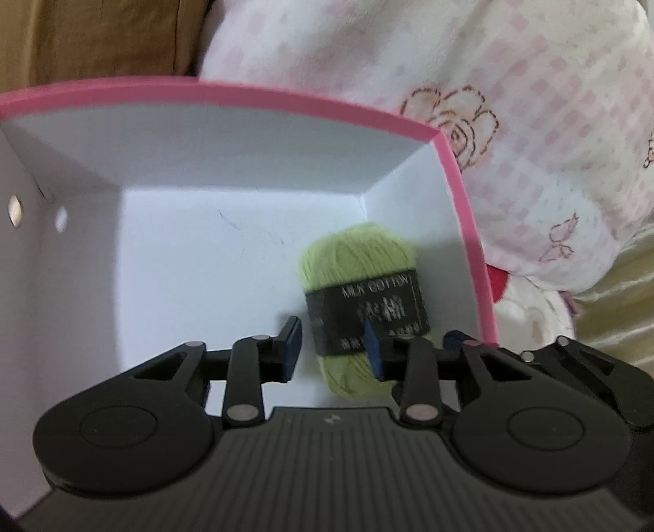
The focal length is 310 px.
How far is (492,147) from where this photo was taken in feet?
0.719

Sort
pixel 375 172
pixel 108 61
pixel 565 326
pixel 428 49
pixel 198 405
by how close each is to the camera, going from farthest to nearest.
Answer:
pixel 565 326
pixel 375 172
pixel 428 49
pixel 108 61
pixel 198 405

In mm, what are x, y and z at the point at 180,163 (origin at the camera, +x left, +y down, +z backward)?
(94, -56, -170)

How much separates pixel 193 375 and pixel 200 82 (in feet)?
0.396

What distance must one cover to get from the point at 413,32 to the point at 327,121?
8.1 cm

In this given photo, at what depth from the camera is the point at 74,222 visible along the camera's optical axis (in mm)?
159

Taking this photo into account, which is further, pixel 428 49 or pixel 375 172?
pixel 375 172

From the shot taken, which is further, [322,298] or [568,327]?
[568,327]

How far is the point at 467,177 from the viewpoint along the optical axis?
23.6 cm

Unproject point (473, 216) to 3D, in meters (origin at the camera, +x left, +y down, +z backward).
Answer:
(-0.086, -0.022, -0.169)

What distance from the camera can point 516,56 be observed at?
15.5cm

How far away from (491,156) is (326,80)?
0.151 metres

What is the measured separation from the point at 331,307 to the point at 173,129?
132 millimetres

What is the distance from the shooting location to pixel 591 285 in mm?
357

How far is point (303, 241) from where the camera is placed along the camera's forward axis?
0.233 m

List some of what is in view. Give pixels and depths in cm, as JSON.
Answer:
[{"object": "light green yarn ball", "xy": [360, 262], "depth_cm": 17.4}]

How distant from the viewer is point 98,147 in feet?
0.421

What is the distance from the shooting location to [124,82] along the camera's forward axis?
0.098m
